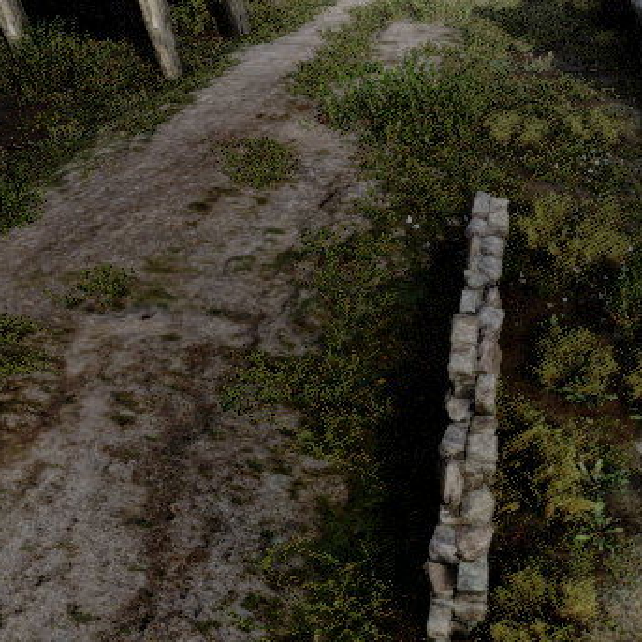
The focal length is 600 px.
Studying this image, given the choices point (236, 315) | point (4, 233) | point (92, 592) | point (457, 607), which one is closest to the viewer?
point (457, 607)

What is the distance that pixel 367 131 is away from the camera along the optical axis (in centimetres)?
739

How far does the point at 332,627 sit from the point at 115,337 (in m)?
2.90

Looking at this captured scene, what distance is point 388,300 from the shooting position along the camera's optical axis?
15.9 ft

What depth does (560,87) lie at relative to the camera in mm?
8721

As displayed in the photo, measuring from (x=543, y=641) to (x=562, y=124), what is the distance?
632 centimetres

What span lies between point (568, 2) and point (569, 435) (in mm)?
12746

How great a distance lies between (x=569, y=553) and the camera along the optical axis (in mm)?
3154

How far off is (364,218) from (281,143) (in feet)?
6.89

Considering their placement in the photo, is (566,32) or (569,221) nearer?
(569,221)

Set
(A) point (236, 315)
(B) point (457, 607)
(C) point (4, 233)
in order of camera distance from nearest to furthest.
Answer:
(B) point (457, 607) → (A) point (236, 315) → (C) point (4, 233)

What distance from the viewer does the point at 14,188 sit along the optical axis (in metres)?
6.68

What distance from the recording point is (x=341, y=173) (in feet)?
21.8

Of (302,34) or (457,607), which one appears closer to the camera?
(457,607)

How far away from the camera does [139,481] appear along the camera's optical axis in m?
3.73

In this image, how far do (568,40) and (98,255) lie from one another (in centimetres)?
916

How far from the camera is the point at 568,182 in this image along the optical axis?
20.8 ft

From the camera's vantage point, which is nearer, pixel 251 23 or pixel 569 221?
pixel 569 221

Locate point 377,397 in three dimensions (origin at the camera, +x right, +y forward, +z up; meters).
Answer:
(0.41, 4.11, -0.54)

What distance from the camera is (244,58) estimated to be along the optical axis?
10.1m

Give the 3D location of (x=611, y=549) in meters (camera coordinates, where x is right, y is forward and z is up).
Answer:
(1.62, 3.04, -1.28)

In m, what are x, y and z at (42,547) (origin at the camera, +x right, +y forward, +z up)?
(-1.51, 3.48, -1.27)

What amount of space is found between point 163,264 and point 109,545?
2801 mm
